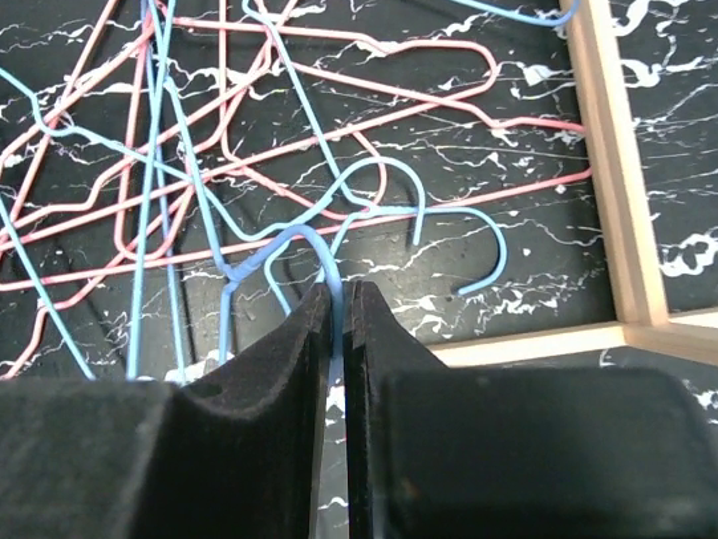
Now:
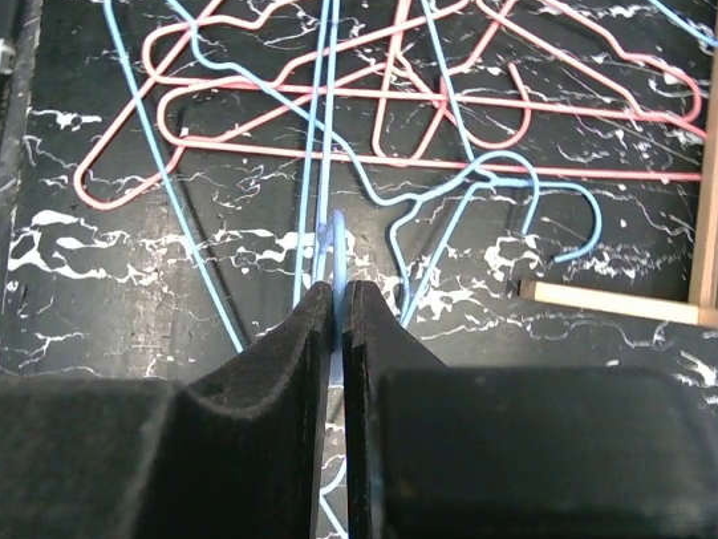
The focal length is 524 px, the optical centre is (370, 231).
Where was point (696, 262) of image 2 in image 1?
[611, 270]
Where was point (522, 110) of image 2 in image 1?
[376, 167]
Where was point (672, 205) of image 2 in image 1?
[576, 214]
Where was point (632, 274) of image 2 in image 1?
[553, 303]
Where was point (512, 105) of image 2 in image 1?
[365, 166]
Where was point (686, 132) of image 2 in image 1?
[563, 130]
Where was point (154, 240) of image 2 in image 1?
hidden
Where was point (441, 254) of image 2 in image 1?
hidden
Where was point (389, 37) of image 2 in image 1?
[219, 141]
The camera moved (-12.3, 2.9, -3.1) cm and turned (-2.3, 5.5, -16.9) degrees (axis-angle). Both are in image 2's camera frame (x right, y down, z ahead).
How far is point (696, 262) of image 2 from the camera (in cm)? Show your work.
Match in image 1: (611, 270)
Lens distortion: small
Corrected for the turn = (611, 270) rotated by (2.3, -5.5, 16.9) degrees = (535, 306)
Disparity in x = 535 − 696 = -161 px
Pixels from centre = 535 − 370 = 165 px
Depth = (focal length × move right − pixels from centre × move ahead) ÷ disparity = (524 × (-12.3) − 165 × (-3.1)) ÷ (-161) = (-6445.2 − (-511.5)) ÷ (-161) = -5933.7 ÷ (-161) = 36.9 cm
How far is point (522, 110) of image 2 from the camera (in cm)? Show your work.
Match in image 1: (376, 167)
Lens distortion: small
Corrected for the turn = (376, 167) rotated by (2.3, -5.5, 16.9) degrees = (348, 143)
Disparity in x = 348 − 522 = -174 px
Pixels from centre = 348 − 370 = -22 px
Depth = (focal length × move right − pixels from centre × move ahead) ÷ disparity = (524 × (-12.3) − (-22) × (-3.1)) ÷ (-174) = (-6445.2 − 68.2) ÷ (-174) = -6513.4 ÷ (-174) = 37.4 cm
